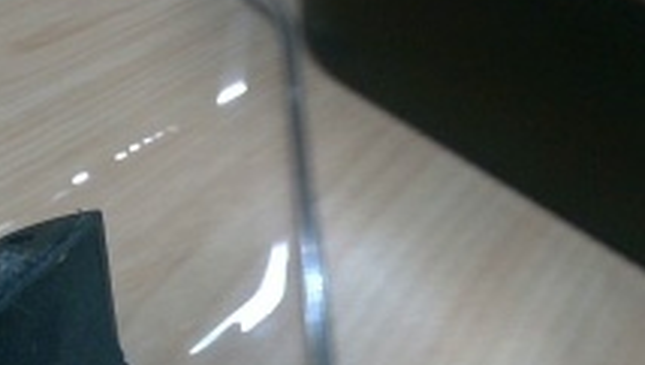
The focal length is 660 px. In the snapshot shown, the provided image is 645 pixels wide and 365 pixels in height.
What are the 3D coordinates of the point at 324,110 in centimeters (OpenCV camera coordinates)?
(0.1, -2.1, 19.0)

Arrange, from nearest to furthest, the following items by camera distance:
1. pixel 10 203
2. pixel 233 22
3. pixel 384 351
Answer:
pixel 384 351 → pixel 10 203 → pixel 233 22

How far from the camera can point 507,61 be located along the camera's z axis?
5.94 inches

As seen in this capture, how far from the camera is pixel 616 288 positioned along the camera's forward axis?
0.495 feet

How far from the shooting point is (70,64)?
0.20m

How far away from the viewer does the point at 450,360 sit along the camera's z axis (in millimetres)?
138

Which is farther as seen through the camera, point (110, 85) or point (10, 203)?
point (110, 85)

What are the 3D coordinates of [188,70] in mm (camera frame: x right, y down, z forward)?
(-39, -33, 200)

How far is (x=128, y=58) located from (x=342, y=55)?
0.212ft

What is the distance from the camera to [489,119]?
163 mm

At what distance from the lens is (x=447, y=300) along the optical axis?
148 millimetres

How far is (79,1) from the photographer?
222mm

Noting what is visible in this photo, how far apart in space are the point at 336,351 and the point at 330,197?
0.04 m

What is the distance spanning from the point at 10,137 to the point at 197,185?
0.05 meters

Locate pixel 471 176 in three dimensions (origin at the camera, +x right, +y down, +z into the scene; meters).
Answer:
(0.041, -0.002, 0.175)

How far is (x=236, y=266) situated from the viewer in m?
0.15

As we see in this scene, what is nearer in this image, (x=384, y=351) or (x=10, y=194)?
(x=384, y=351)

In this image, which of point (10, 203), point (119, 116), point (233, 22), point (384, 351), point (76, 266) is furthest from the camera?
point (233, 22)

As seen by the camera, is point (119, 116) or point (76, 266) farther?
point (119, 116)

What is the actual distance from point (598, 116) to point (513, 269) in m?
0.04

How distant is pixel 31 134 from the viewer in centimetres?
18.0
